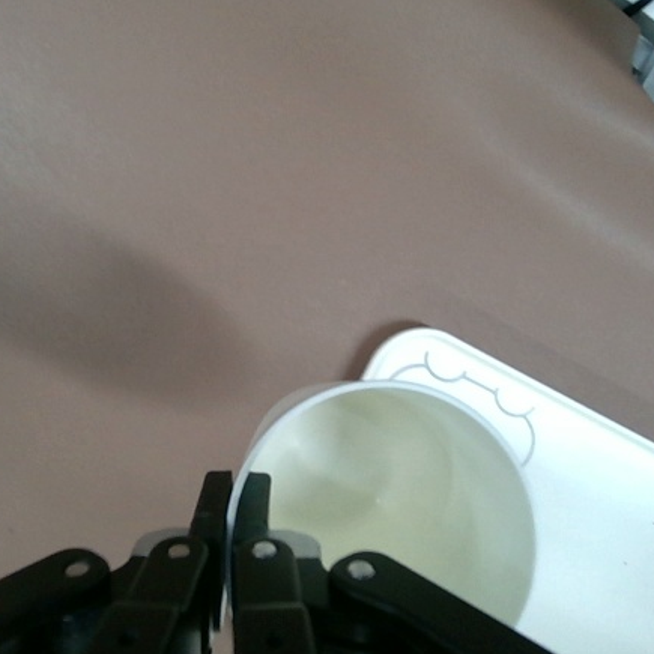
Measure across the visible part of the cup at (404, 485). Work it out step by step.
Real span: about 7.8 cm
Edges: (255, 438), (533, 526)
Span in pixels = sqrt((533 - 255)^2 + (526 - 438)^2) = 292 px
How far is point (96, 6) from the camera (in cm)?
30.3
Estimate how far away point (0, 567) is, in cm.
31.9
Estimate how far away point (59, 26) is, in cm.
30.2
